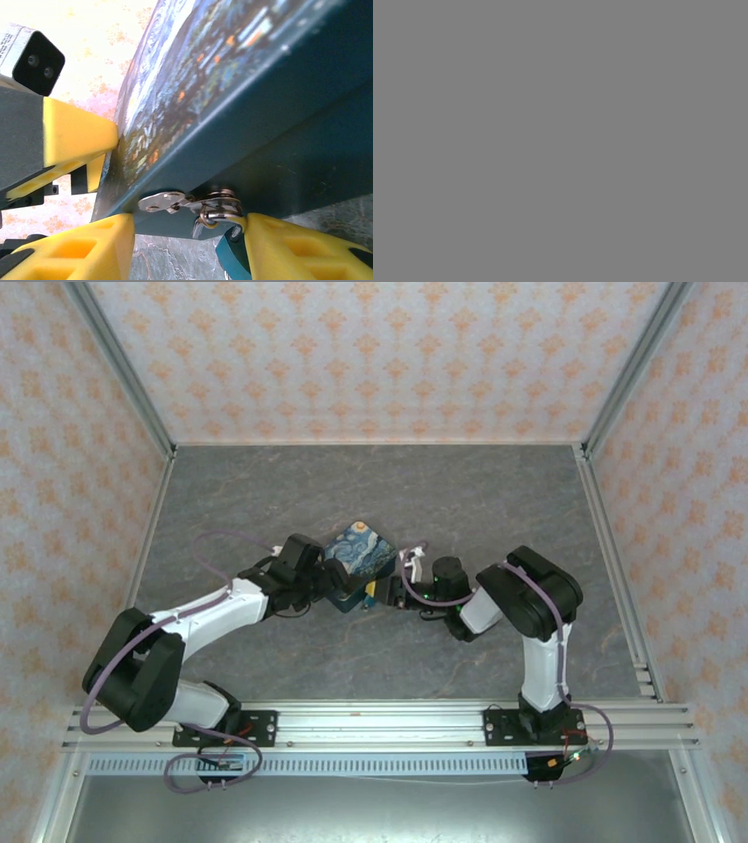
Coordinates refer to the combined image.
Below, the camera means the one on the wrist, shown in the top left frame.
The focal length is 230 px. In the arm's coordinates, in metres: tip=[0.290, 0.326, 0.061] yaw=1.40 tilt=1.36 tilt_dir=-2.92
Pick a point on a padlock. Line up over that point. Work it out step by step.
Padlock: pixel (232, 261)
Where the gripper would land: (189, 223)
Offset right in the image: about -0.009 m, after correcting for the viewing angle (in raw pixels, the point is right of the landing spot)
Offset up in the image: about -0.010 m
Image right, in the arm's axes = (cos(yaw), sin(yaw)) = (cos(1.40), sin(1.40)) = (0.170, 0.985)
Image up, in the arm's axes = (-sin(yaw), cos(yaw)) = (-0.985, 0.170)
Move = offset right * image right + offset up * image up = -0.009 * (0.170, 0.985) + (-0.010) * (-0.985, 0.170) = (0.008, -0.011) m
Goal = tip + move = (0.290, 0.326) + (0.008, -0.011) = (0.298, 0.315) m
Length of the move = sqrt(0.008^2 + (-0.011)^2) = 0.014 m
Lined up before moving (within 0.02 m)? 0.014 < 0.02, so yes
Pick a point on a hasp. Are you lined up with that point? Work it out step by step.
Hasp: pixel (166, 201)
Where the gripper would land: (189, 223)
Offset right in the image: about 0.013 m, after correcting for the viewing angle (in raw pixels, the point is left of the landing spot)
Offset up in the image: about 0.002 m
Image right, in the arm's axes = (cos(yaw), sin(yaw)) = (cos(1.40), sin(1.40)) = (0.170, 0.985)
Image up, in the arm's axes = (-sin(yaw), cos(yaw)) = (-0.985, 0.170)
Move = offset right * image right + offset up * image up = 0.013 * (0.170, 0.985) + 0.002 * (-0.985, 0.170) = (0.000, 0.013) m
Goal = tip + move = (0.290, 0.326) + (0.000, 0.013) = (0.290, 0.339) m
Length of the move = sqrt(0.000^2 + 0.013^2) = 0.013 m
Lined up (within 0.02 m)? 0.013 < 0.02, so yes
